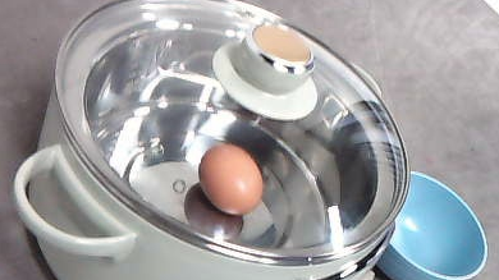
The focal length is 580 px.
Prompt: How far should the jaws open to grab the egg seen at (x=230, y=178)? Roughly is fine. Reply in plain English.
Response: A grasp on the egg seen at (x=230, y=178) requires a jaw opening of about 43 mm.

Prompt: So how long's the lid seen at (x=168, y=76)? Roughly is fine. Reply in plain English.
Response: The estimated length of the lid seen at (x=168, y=76) is 234 mm.

